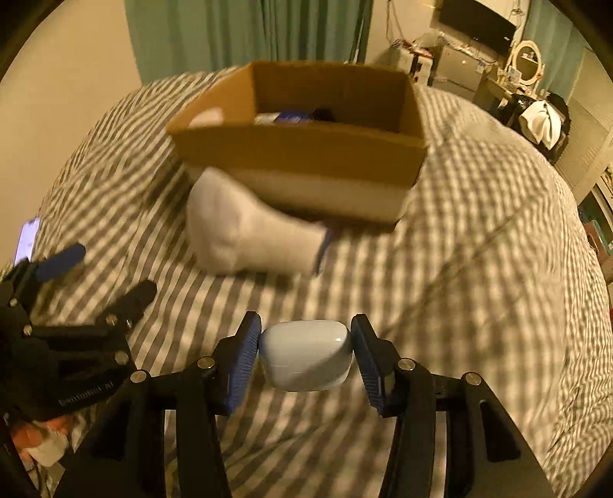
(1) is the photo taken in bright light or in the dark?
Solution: fairly bright indoor light
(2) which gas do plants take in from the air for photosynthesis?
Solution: carbon dioxide
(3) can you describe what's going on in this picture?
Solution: a black gripper is holding a small rounded white object above a bed with checked bedding. an open cardboard box and a greyish-white sock are on the bed, and another black robot part pokes in from the left. behind the bed there are greenish curtains and a cluttered area with a mirror and a dark screen.
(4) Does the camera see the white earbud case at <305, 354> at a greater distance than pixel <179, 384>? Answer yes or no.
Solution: Yes
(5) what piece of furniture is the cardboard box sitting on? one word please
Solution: bed
